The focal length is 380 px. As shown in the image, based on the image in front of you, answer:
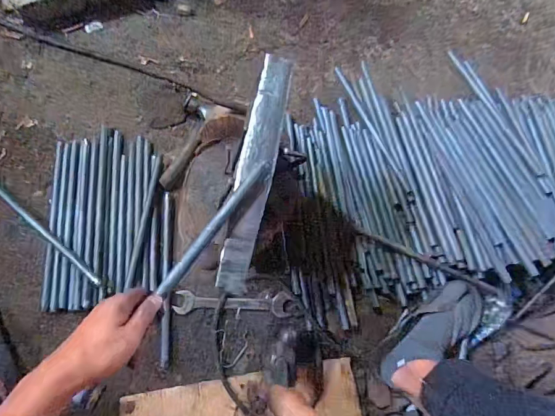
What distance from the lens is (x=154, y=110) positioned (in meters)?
0.815

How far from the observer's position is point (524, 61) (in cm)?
110.2

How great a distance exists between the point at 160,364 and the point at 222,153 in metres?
0.409

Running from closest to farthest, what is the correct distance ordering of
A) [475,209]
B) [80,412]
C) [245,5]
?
[80,412], [475,209], [245,5]

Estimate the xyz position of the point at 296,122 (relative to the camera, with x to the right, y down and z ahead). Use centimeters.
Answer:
(4.2, -19.9, 88.4)

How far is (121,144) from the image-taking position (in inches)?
30.66

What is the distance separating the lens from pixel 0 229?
0.697 metres

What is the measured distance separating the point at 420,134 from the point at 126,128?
637mm

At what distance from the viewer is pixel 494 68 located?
3.475ft

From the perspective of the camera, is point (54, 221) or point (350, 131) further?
point (350, 131)

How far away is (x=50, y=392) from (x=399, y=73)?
98.7 cm

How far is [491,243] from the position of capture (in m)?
0.780

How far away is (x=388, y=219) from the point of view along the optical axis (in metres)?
0.807

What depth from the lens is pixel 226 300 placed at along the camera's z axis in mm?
741

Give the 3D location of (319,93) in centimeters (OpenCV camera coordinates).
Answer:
(10.0, -27.7, 92.3)

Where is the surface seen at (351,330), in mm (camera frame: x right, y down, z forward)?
(145, 243, 761)

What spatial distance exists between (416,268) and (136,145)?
0.635 m

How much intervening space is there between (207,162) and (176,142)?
0.697ft

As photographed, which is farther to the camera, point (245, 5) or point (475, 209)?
point (245, 5)

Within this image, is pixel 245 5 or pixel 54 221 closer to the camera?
pixel 54 221

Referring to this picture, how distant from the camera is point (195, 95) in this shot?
83.4 centimetres

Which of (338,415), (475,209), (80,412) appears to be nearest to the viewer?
(80,412)

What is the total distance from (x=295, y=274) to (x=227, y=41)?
583 mm
